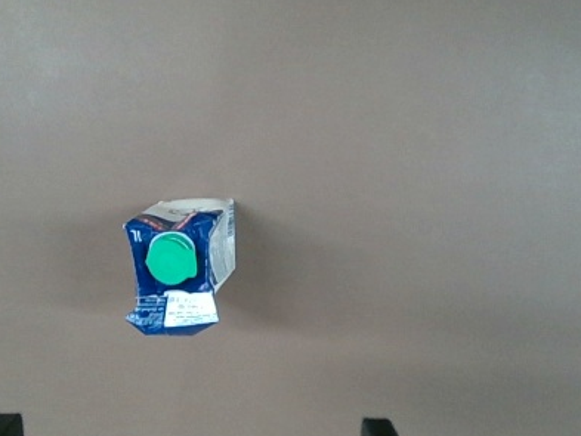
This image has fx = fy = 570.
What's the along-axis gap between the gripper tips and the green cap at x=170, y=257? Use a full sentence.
Along where the gripper points, the separation between its tips and the green cap at x=170, y=257 is 20.9 centimeters.
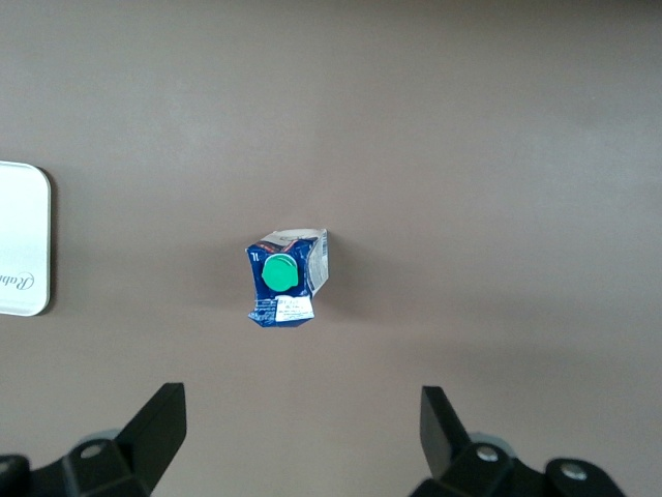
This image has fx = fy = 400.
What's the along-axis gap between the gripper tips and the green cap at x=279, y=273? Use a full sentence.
Along where the gripper points, the separation between its tips and the green cap at x=279, y=273 is 20.2 centimeters.
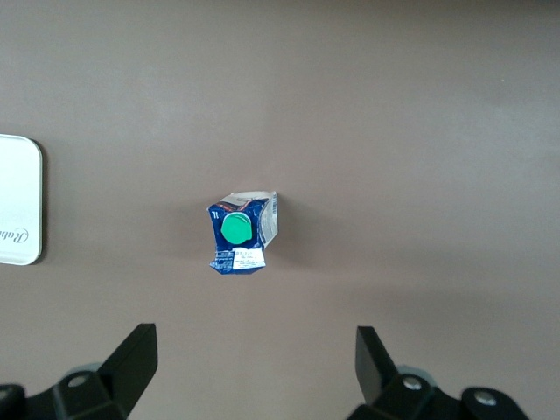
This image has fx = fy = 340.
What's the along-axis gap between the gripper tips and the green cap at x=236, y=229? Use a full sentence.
Along where the gripper points, the separation between its tips and the green cap at x=236, y=229 is 20.1 centimeters.
